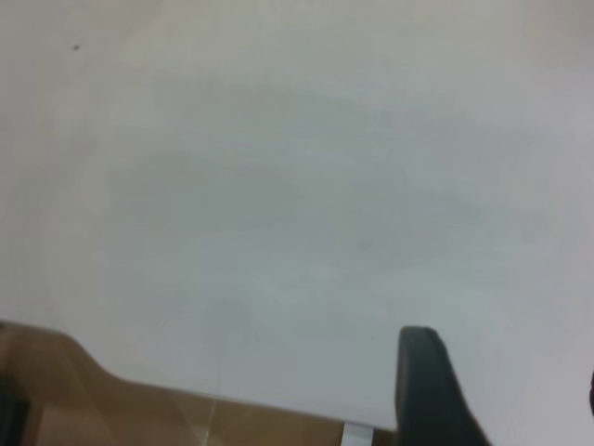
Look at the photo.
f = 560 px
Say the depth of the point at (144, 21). I'd estimate 51.8 cm.
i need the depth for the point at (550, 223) Somewhere near 45.3 cm.
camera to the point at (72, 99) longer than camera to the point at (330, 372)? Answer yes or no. Yes
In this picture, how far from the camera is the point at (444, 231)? That's 44.9 cm.
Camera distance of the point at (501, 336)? Estimated at 42.0 cm.
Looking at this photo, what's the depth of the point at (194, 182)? It's about 46.1 cm away.
